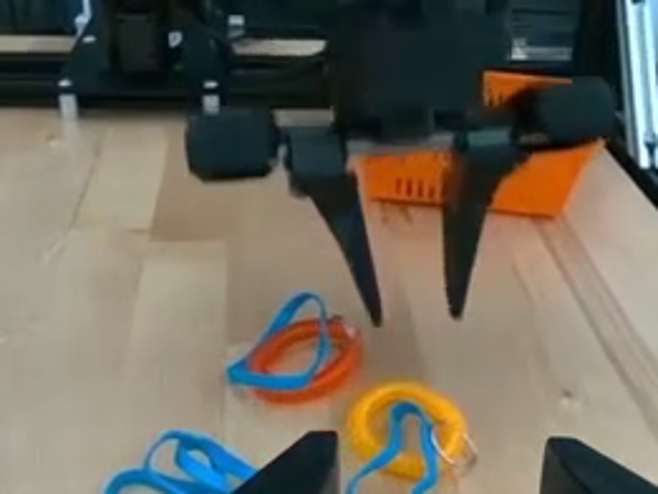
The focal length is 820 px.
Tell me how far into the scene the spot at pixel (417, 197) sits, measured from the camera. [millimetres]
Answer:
Around 511 mm
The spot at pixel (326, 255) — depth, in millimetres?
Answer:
Around 455 mm
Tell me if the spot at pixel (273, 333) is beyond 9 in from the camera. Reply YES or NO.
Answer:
YES
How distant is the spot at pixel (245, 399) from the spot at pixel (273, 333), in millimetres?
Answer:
Around 44 mm
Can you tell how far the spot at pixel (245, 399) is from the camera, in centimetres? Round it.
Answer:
Around 35 cm
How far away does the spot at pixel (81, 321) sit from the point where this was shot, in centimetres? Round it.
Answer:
Around 39 cm
